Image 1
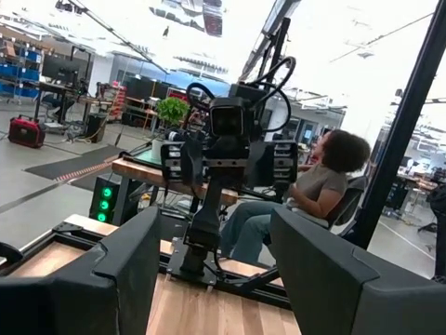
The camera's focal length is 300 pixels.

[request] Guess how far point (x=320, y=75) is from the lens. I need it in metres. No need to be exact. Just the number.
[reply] 5.0
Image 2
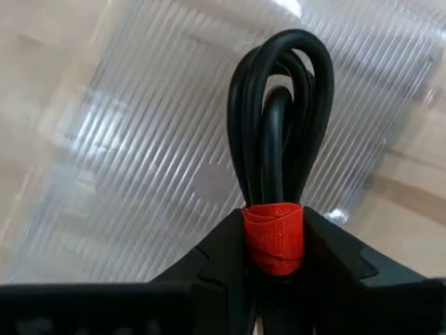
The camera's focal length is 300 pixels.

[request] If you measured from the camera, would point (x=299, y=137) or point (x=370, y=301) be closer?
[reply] point (x=370, y=301)
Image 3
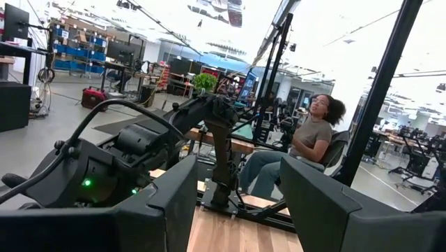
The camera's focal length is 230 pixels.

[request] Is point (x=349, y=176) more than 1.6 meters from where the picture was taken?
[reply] no
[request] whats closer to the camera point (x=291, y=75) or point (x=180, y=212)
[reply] point (x=180, y=212)
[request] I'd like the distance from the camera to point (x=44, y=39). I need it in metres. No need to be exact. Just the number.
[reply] 3.5
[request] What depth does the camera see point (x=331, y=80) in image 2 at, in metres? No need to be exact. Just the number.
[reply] 0.1
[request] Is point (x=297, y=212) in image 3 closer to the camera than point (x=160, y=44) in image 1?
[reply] yes
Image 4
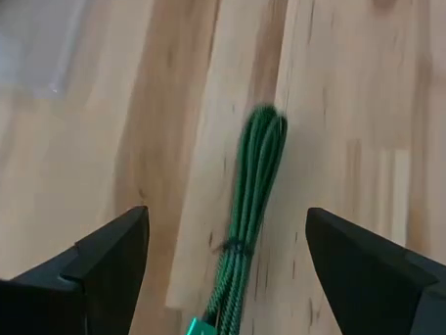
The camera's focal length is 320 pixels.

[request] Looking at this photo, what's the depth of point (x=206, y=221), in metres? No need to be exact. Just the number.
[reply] 0.2
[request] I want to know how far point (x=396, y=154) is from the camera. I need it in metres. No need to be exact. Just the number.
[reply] 0.2
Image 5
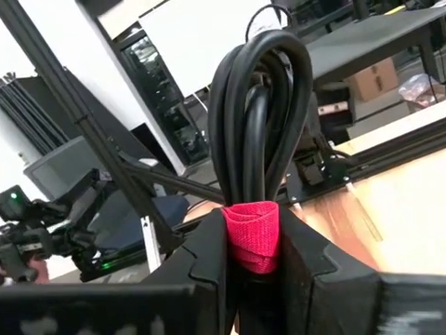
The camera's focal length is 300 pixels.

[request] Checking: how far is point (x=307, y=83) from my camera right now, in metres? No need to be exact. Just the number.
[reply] 0.1
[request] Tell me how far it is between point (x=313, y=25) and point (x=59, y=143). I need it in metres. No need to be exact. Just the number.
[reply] 2.8
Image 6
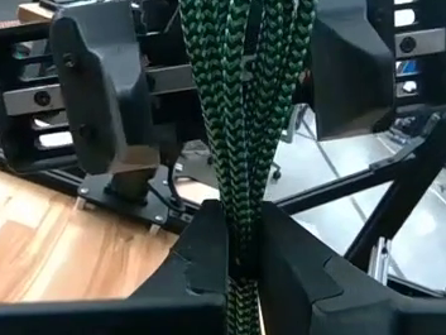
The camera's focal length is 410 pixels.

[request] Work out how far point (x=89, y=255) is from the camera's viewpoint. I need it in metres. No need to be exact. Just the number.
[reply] 0.5
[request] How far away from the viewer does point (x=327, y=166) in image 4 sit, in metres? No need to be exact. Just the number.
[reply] 0.2
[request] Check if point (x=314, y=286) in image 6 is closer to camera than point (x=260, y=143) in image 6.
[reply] yes
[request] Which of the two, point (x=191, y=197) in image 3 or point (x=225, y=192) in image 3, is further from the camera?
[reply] point (x=225, y=192) in image 3
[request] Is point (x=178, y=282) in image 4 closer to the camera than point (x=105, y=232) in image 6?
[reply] yes
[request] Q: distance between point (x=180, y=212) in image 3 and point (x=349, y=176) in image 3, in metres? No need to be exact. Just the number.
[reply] 0.7
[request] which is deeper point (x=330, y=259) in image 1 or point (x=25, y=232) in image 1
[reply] point (x=25, y=232) in image 1
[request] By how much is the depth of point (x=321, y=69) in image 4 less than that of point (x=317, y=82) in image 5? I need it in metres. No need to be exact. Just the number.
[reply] 0.7
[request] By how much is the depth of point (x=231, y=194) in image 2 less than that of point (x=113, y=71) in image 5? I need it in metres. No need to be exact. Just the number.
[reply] 3.2
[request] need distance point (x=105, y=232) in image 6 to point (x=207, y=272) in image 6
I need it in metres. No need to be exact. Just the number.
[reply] 0.5
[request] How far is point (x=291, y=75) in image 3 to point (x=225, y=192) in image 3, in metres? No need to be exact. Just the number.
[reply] 4.8
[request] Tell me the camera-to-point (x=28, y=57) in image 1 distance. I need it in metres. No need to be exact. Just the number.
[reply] 4.8
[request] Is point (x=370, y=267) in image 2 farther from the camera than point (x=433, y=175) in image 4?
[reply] no
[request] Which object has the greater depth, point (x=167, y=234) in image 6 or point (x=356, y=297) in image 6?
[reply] point (x=167, y=234) in image 6
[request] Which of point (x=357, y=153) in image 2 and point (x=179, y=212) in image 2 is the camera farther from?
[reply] point (x=179, y=212) in image 2
